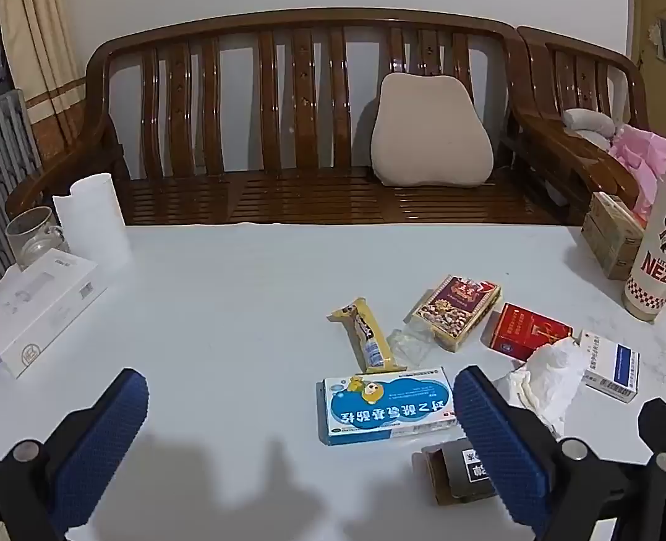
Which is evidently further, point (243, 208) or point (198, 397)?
point (243, 208)

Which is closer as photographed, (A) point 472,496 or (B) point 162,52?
(A) point 472,496

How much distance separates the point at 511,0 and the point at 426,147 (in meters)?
0.77

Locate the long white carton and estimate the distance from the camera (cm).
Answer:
(35, 308), 35.0 cm

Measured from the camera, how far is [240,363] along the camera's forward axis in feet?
1.19

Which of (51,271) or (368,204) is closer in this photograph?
(51,271)

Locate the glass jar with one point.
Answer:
[29,233]

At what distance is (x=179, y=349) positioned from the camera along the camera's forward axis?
1.224 ft

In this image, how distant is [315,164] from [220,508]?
1197mm

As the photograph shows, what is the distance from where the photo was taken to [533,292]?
0.44m

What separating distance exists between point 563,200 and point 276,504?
1.20 metres

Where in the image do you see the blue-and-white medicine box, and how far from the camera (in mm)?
(387,404), 304 mm

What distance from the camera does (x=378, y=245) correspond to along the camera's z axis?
53.1cm

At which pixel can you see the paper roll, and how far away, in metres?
[91,214], 0.427 metres

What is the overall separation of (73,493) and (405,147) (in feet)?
3.92

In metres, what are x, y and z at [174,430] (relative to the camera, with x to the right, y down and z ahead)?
(-0.138, 0.144, 0.297)

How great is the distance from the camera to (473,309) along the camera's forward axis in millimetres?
379

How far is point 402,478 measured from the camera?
26.8 cm

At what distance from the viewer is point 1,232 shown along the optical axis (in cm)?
84.7

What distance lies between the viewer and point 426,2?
1110 millimetres

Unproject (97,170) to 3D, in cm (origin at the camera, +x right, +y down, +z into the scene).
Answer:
(-85.3, -36.6, 115.9)
